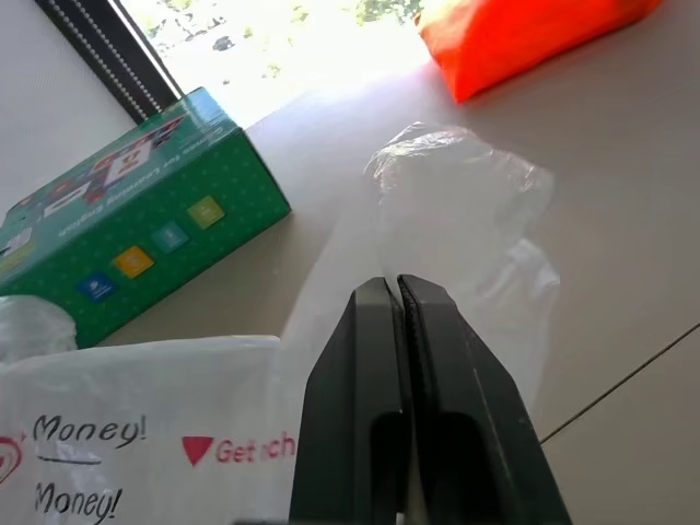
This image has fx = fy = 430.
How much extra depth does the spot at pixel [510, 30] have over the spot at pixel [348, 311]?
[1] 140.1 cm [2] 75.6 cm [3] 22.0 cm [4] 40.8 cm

3

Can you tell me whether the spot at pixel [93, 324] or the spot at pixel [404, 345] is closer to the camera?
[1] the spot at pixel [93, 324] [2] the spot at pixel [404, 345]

2

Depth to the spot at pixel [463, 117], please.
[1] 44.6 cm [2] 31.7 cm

2

